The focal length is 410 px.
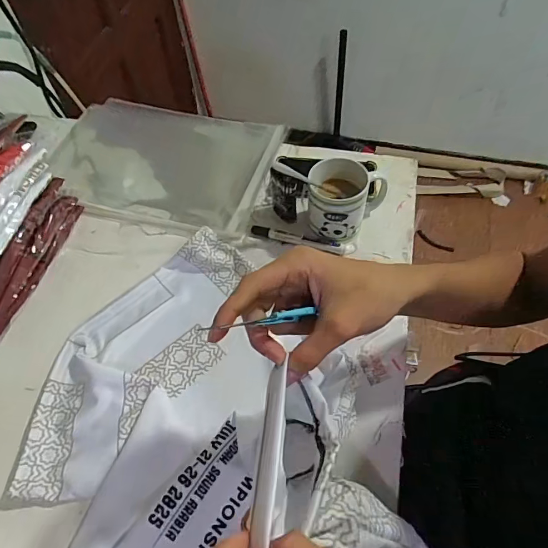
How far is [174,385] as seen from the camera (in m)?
0.495

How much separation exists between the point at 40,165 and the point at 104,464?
405mm

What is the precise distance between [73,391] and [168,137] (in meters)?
0.564

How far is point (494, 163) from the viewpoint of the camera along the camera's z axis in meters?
1.769

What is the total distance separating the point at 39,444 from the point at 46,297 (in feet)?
0.663

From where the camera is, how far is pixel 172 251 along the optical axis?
0.604 m

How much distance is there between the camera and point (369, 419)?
1.521 feet

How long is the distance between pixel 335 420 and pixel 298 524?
0.088 metres

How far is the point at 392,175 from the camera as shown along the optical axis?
645mm

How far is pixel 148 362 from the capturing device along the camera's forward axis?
0.514 m

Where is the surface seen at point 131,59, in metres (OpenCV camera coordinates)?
(-0.580, -0.877, 1.664)

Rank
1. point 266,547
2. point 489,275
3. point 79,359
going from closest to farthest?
point 266,547
point 489,275
point 79,359

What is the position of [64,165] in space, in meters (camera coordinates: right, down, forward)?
(-0.435, -0.225, 0.847)

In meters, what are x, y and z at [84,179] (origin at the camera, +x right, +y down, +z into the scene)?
(-0.410, -0.203, 0.880)

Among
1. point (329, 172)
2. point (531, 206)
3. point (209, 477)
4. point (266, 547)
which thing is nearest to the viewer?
point (266, 547)

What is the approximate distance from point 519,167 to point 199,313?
1738 millimetres

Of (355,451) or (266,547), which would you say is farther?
(355,451)

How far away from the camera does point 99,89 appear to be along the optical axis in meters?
1.823

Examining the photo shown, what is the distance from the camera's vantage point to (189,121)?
0.778 metres

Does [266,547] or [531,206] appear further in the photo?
[531,206]

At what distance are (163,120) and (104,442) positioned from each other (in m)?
0.600

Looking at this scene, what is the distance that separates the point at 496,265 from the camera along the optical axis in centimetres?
39.0

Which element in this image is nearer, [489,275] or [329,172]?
[489,275]
